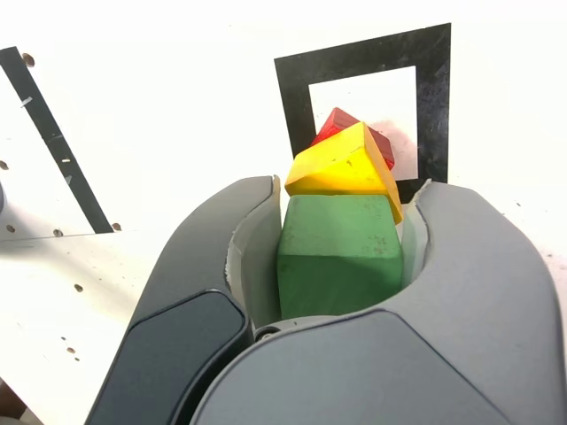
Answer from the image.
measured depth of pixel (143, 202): 0.277 meters
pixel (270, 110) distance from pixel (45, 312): 0.347 meters
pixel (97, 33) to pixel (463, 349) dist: 0.256 meters
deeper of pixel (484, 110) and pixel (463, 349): Pixel (484, 110)
